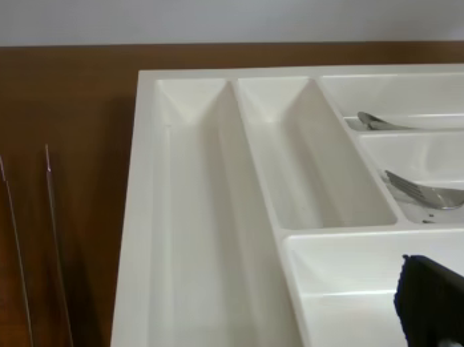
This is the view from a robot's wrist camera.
Operator: I need to center on the white tray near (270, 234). Shift left or right?
Robot: Right.
Operator: how far do I still have to push forward to be even with the white tray
Answer in inches.
Robot: 5.5 inches.
